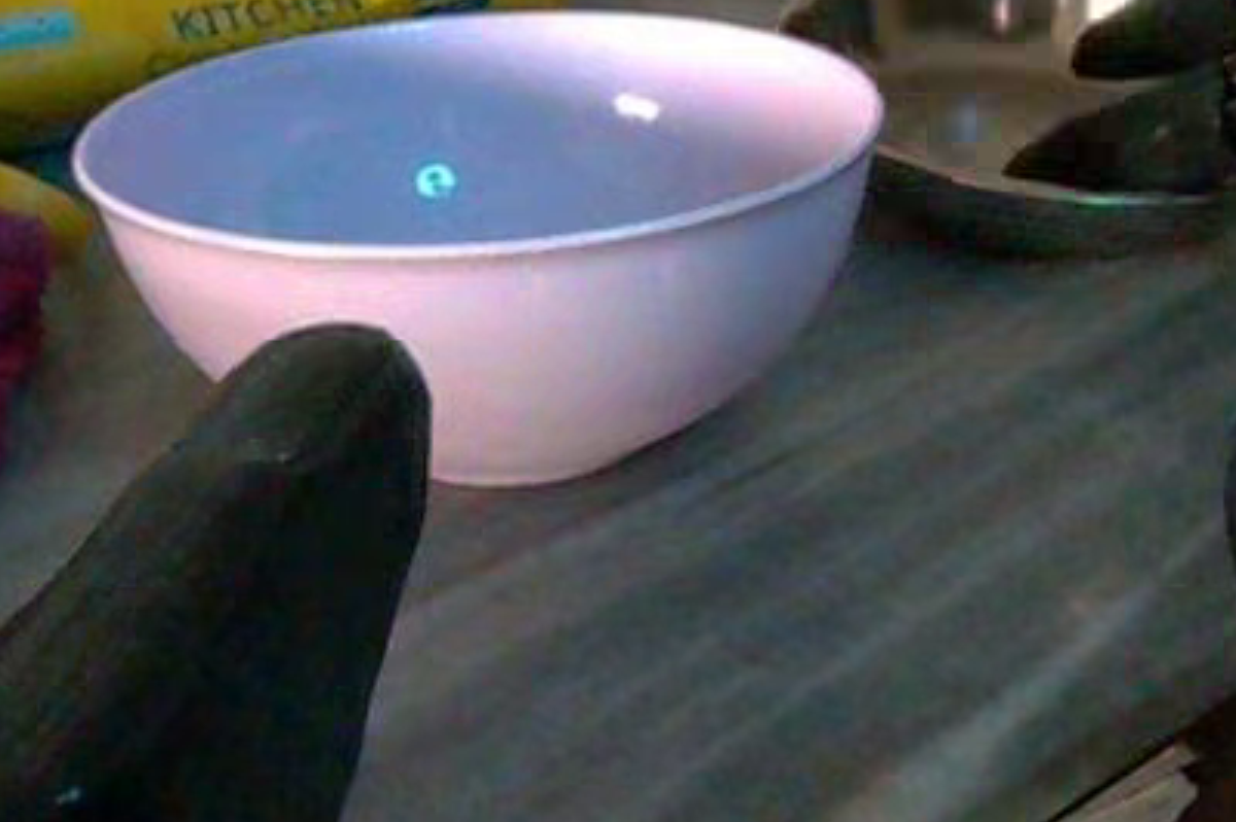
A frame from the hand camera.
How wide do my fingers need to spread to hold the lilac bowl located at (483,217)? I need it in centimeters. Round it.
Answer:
12 centimeters
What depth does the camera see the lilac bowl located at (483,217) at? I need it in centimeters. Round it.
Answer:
28 centimeters
